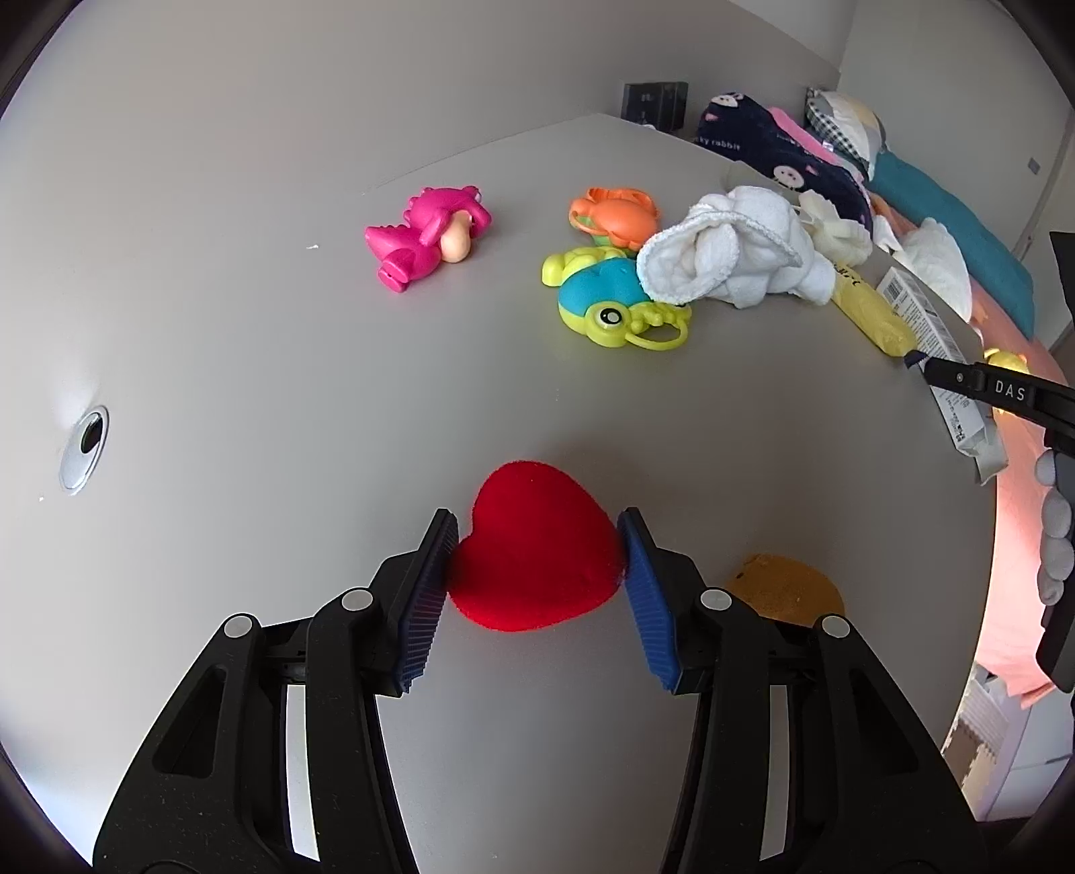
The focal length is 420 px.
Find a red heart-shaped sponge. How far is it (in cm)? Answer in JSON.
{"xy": [539, 559], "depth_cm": 10.0}
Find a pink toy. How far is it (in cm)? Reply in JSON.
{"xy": [442, 220], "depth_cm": 17.5}
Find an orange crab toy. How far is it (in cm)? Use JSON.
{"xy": [617, 216], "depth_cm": 19.3}
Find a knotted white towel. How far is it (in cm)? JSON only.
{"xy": [733, 256], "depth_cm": 12.9}
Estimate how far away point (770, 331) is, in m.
0.191
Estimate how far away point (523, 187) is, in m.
0.260
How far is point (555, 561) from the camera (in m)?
0.100
